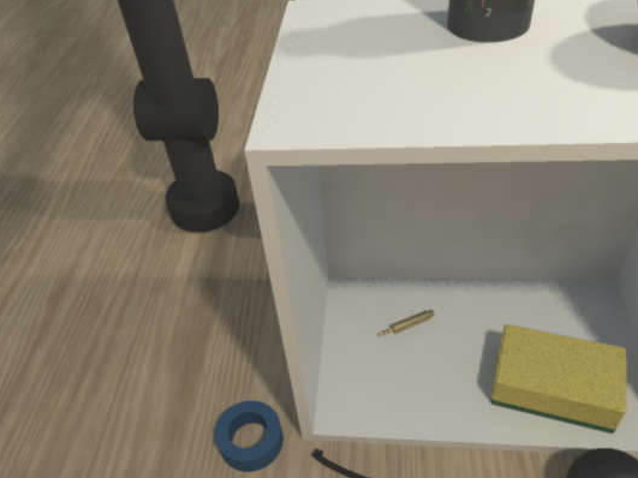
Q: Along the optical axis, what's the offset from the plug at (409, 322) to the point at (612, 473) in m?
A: -0.151 m
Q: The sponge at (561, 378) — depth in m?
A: 0.461 m
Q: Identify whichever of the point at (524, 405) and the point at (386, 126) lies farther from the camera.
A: the point at (524, 405)
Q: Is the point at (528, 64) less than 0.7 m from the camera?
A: yes
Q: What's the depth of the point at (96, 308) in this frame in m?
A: 0.610 m
